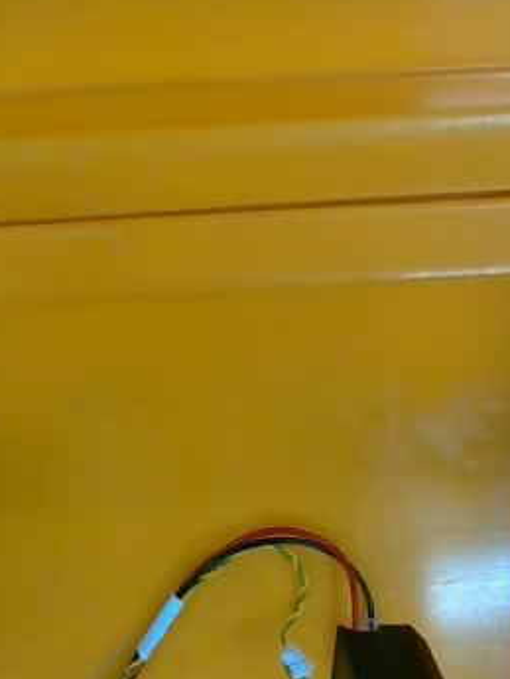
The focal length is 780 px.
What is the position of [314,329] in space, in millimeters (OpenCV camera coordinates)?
(16, -3, 222)

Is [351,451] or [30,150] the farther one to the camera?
[351,451]

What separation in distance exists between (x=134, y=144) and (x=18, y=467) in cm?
12.3

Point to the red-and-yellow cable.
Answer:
(258, 540)

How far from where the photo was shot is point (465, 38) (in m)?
0.199

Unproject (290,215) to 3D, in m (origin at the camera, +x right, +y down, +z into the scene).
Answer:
(0.006, -0.023, 0.143)

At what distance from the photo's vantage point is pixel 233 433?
0.229 metres

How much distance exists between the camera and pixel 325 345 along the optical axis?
0.224 metres

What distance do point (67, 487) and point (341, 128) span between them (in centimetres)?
13.9

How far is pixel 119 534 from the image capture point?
0.236 meters

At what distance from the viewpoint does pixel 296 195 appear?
0.143 meters

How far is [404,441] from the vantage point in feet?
0.781

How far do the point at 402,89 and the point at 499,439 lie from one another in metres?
0.111

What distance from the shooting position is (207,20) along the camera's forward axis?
0.188 m

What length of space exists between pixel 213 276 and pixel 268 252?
1.1 cm

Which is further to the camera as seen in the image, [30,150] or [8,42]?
[8,42]

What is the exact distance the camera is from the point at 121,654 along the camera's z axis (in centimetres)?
25.1
